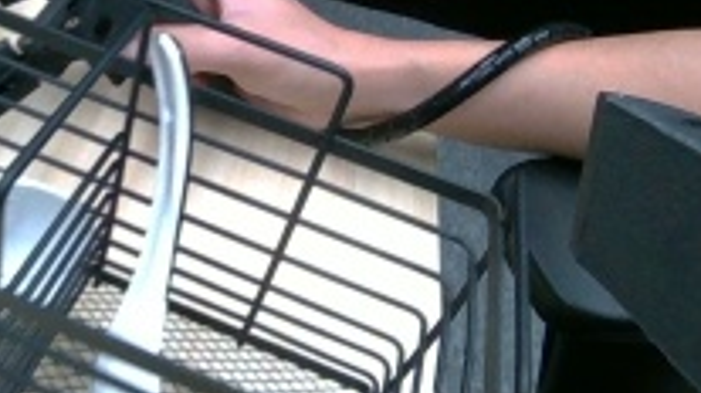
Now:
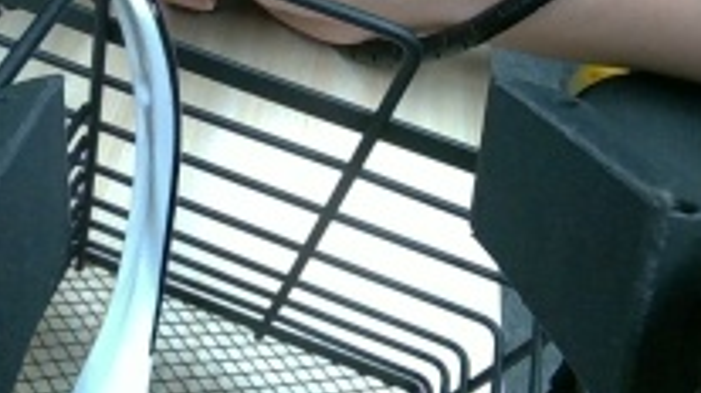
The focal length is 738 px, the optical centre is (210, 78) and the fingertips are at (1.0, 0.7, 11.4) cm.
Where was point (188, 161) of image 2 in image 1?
[193, 178]
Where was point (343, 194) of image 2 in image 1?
[304, 201]
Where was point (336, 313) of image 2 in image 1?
[302, 315]
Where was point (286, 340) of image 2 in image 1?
[261, 347]
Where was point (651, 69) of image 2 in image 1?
[561, 154]
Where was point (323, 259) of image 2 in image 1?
[290, 262]
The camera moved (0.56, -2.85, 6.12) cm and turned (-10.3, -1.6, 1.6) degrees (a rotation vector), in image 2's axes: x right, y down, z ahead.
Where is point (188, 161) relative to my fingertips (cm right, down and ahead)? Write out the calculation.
In image 1: (193, 178)
Lens distortion: small
Corrected for the turn = (193, 178) rotated by (10.3, 1.6, -1.6) degrees = (215, 45)
Shift in y = 45 - 161 = -116 px
Pixels from centre = 45 - 78 = -33 px
Depth = (focal length × move down - pixels from centre × move ahead) / shift = (738 × (-2.85) - (-33) × 6.12) / (-116) = (-2103.3 - (-201.96)) / (-116) = -1901.34 / (-116) = 16.4 cm
Right of the camera = (x - centre x) × depth / focal length = (188 - 210) × 16.4 / 738 = -0.5 cm
Down from the camera = (y - centre y) × depth / focal length = (161 - 78) × 16.4 / 738 = 1.8 cm
Offset = (right, down, depth) - fingertips = (-0.5, 1.8, 16.4) - (1.0, 0.7, 11.4) = (-1.5, 1.1, 5.0) cm
Between the fingers? no
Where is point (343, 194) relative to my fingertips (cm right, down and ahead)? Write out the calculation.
In image 1: (304, 201)
Lens distortion: small
Corrected for the turn = (304, 201) rotated by (10.3, 1.6, -1.6) degrees = (325, 65)
Shift in y = 65 - 194 = -129 px
Pixels from centre = 65 - 78 = -13 px
Depth = (focal length × move down - pixels from centre × move ahead) / shift = (738 × (-2.85) - (-13) × 6.12) / (-129) = (-2103.3 - (-79.56)) / (-129) = -2023.74 / (-129) = 15.7 cm
Right of the camera = (x - centre x) × depth / focal length = (343 - 210) × 15.7 / 738 = 2.8 cm
Down from the camera = (y - centre y) × depth / focal length = (194 - 78) × 15.7 / 738 = 2.5 cm
Offset = (right, down, depth) - fingertips = (2.8, 2.5, 15.7) - (1.0, 0.7, 11.4) = (1.8, 1.8, 4.3) cm
Between the fingers? no
